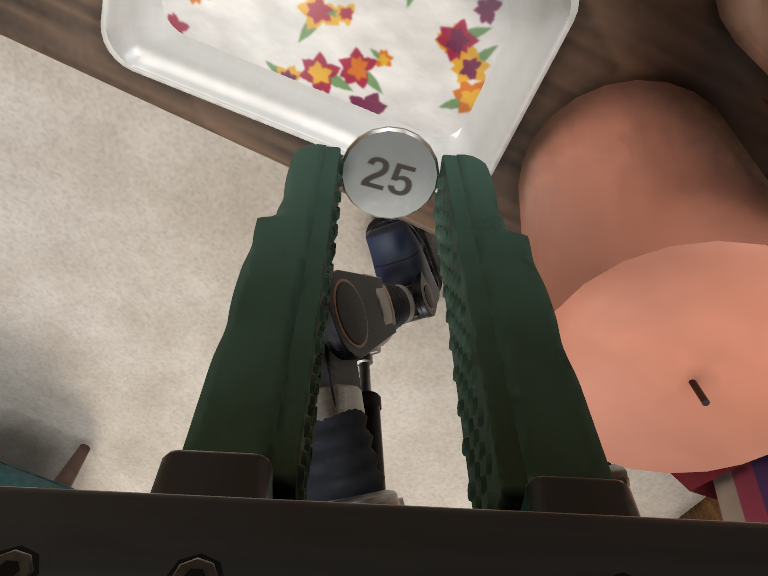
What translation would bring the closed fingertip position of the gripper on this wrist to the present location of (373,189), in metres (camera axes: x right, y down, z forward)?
(-0.004, 0.002, -0.001)

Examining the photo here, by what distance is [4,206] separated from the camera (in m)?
1.311

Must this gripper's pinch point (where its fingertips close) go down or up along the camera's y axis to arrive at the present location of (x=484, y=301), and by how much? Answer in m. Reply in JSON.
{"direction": "down", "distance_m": 0.028}

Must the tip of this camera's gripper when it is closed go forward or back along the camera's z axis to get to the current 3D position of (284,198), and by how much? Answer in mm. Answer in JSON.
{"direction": "back", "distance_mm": 28}

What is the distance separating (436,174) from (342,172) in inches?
0.90

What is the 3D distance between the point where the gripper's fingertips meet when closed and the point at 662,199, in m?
0.082

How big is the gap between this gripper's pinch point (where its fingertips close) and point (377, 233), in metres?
1.024

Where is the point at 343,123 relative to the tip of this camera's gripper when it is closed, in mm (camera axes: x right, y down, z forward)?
(-19, -44, 123)

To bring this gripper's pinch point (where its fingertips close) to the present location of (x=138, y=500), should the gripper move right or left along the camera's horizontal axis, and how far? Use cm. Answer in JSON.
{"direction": "left", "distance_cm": 2.4}

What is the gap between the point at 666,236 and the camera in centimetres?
17.7

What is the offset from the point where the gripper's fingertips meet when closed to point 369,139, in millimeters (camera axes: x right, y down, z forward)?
(-5, -9, -8)

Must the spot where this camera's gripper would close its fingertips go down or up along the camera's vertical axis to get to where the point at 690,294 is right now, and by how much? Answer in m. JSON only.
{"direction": "down", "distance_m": 0.028}

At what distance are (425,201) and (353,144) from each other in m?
0.023

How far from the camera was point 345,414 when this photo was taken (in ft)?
2.555

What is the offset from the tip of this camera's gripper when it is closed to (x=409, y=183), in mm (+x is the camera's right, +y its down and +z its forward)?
(5, 1, -2)

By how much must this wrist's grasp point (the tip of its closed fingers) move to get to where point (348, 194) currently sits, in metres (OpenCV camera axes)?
(-0.010, 0.003, 0.000)

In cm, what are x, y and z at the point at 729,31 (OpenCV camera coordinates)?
(12.8, -9.5, 24.9)

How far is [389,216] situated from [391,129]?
0.075 feet

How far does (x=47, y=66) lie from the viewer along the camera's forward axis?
1128 mm

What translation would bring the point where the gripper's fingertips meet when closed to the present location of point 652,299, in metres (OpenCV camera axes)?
(0.070, 0.029, 0.012)
